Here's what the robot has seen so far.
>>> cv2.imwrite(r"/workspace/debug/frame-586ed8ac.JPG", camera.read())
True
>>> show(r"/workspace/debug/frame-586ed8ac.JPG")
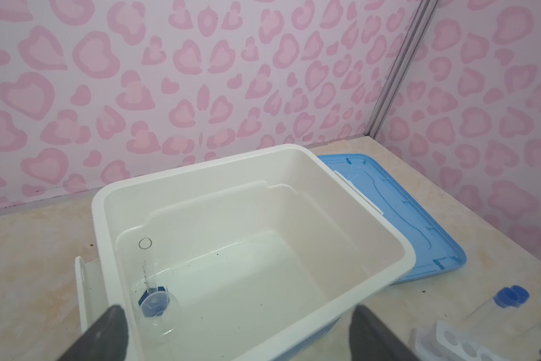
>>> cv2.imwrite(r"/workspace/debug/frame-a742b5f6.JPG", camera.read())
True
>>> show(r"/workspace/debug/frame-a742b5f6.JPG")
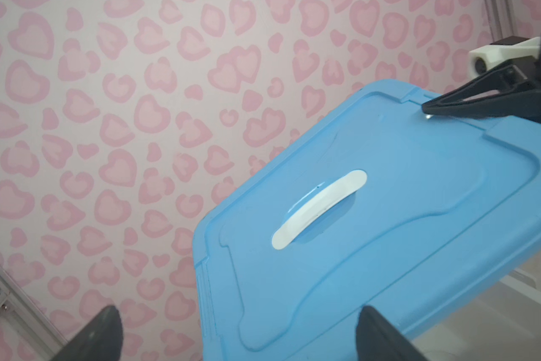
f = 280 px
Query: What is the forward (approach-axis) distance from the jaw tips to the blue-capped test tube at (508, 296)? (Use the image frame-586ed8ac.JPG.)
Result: 6.0in or so.
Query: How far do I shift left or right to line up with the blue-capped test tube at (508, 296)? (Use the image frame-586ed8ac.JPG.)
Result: For the blue-capped test tube at (508, 296): 12.1in to the right.
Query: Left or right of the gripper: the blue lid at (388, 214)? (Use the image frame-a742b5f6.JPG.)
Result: Right.
